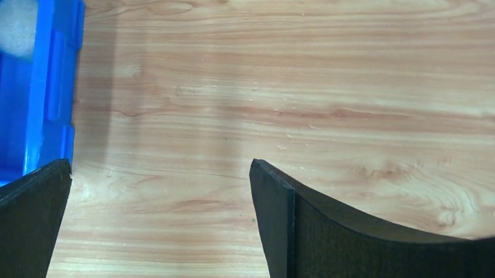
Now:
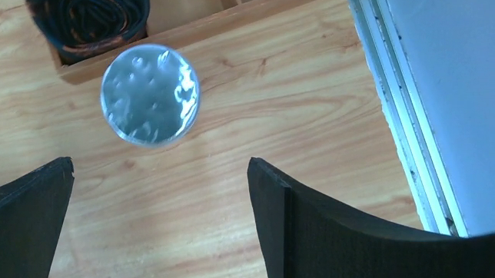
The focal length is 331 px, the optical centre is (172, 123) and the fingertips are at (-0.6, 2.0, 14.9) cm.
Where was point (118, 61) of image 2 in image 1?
out of view
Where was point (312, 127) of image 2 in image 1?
[418, 18]
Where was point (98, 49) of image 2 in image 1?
out of view
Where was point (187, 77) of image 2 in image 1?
out of view
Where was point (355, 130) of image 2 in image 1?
[465, 34]
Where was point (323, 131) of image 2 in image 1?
[429, 26]
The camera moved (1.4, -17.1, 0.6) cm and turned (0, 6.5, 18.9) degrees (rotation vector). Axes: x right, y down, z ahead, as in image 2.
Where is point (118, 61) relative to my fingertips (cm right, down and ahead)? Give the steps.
Match in image 1: out of view, so can't triangulate
Depth ≈ 18.6 cm
Right of the camera = (x - centre x) * depth / focal length = (118 - 172) * 18.6 / 331 = -3.0 cm
Down from the camera = (y - centre y) * depth / focal length = (61 - 123) * 18.6 / 331 = -3.5 cm
Offset = (right, down, depth) - fingertips = (-3.0, -3.5, 18.6) - (-0.6, 2.0, 14.9) = (-2.4, -5.5, 3.7) cm
Would closing now pinch that exact spot? no
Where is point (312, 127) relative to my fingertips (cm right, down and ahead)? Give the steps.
Match in image 1: (418, 18)
Lens distortion: small
Corrected for the turn = (418, 18) rotated by (0, -6.5, -18.9) degrees = (322, -38)
Shift in y = -38 - 127 = -165 px
Pixels from centre = -38 - 123 = -161 px
Depth = (focal length * move down - pixels from centre * move ahead) / shift = (331 * (-17.1) - (-161) * 0.6) / (-165) = (-5660.1 - (-96.6)) / (-165) = -5563.5 / (-165) = 33.7 cm
Right of the camera ≈ 14.4 cm
Down from the camera ≈ 0.5 cm
Offset = (right, down, depth) - fingertips = (14.4, 0.5, 33.7) - (-0.6, 2.0, 14.9) = (15.0, -1.5, 18.8) cm
Would closing now pinch that exact spot? no
